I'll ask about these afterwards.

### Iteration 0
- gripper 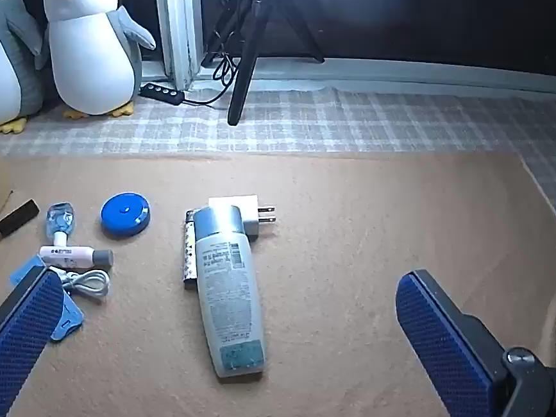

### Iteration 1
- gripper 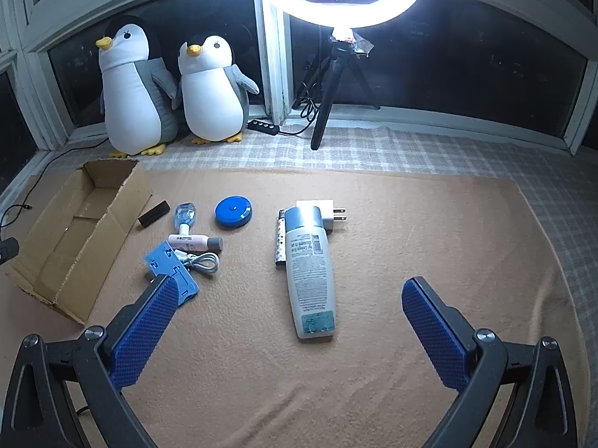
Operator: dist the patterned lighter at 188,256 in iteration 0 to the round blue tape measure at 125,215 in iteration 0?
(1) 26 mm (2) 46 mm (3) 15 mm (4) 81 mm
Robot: 4
